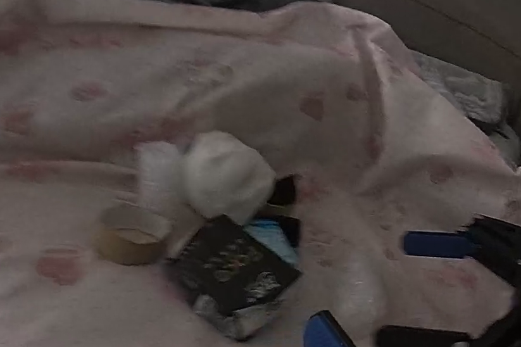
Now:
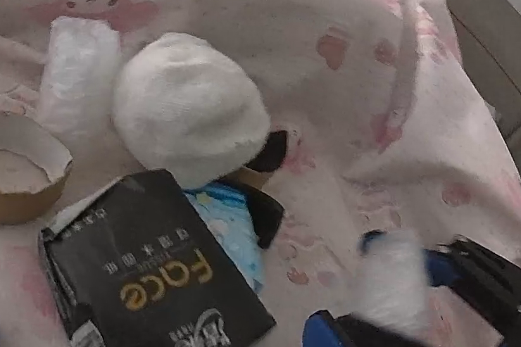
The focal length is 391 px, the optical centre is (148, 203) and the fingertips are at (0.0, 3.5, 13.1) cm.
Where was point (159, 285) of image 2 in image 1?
[234, 267]
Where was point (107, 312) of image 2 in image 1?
[212, 285]
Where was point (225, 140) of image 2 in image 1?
[250, 189]
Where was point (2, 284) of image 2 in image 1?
[152, 291]
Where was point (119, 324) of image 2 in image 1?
[219, 290]
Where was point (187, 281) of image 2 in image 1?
[248, 262]
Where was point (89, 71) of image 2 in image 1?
[167, 172]
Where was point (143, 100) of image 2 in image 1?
[201, 180]
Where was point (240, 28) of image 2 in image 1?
[248, 116]
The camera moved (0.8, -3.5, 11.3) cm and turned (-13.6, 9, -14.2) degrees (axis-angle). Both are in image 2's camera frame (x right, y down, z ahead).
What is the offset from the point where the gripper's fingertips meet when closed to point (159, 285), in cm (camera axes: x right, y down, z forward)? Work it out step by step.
Same point in image 1: (234, 267)
Lens distortion: small
Without the rotation = (234, 267) rotated by (13.6, -9, 14.2) degrees = (164, 185)
Shift in y = 185 - 285 = -100 px
Pixels from centre = 185 - 203 = -18 px
Depth = (focal length * move down - pixels from centre * move ahead) / shift = (391 * (-3.5) - (-18) * 11.3) / (-100) = (-1368.5 - (-203.4)) / (-100) = -1165.1 / (-100) = 11.7 cm
Right of the camera = (x - centre x) * depth / focal length = (159 - 148) * 11.7 / 391 = 0.3 cm
Down from the camera = (y - centre y) * depth / focal length = (285 - 203) * 11.7 / 391 = 2.5 cm
Offset = (right, down, depth) - fingertips = (0.3, 2.5, 11.7) - (0.0, 3.5, 13.1) = (0.3, -1.0, -1.4) cm
Would the fingertips close on that exact spot? maybe
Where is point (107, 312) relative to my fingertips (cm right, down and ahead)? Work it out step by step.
Same point in image 1: (212, 285)
Lens distortion: small
Without the rotation = (212, 285) rotated by (13.6, -9, 14.2) degrees = (140, 197)
Shift in y = 197 - 312 = -115 px
Pixels from centre = 197 - 203 = -6 px
Depth = (focal length * move down - pixels from centre * move ahead) / shift = (391 * (-3.5) - (-6) * 11.3) / (-115) = (-1368.5 - (-67.8)) / (-115) = -1300.7 / (-115) = 11.3 cm
Right of the camera ~ -1.2 cm
Down from the camera ~ 3.3 cm
Offset = (right, down, depth) - fingertips = (-1.2, 3.3, 11.3) - (0.0, 3.5, 13.1) = (-1.2, -0.2, -1.8) cm
Would the fingertips close on that exact spot? yes
